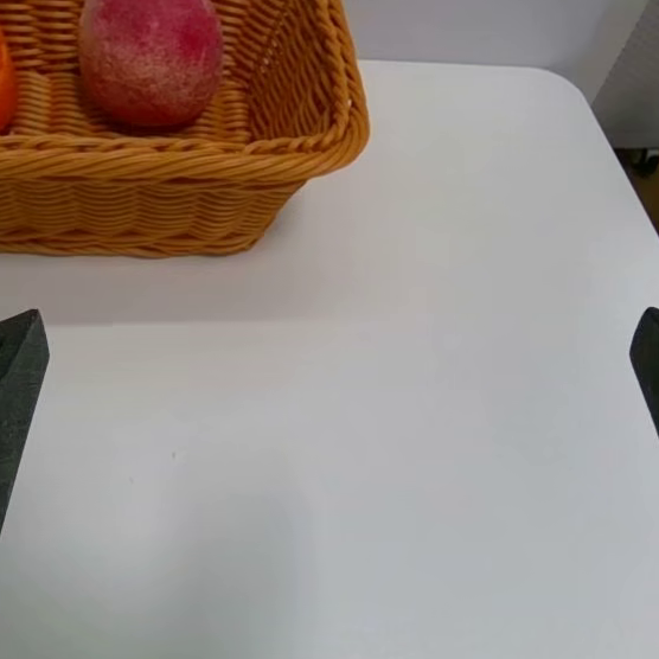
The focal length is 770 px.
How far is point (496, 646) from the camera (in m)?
0.29
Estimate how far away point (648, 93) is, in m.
1.58
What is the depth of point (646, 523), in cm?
32.6
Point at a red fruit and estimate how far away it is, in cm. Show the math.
Position in the image: (151, 29)
Edges: (80, 39), (222, 39)
Size in the image = 222 - 80 = 142 px
Actual size ≈ 6.8 cm
Distance = focal length × actual size / size in the image = 770 × 6.8 / 142 = 36.9 cm
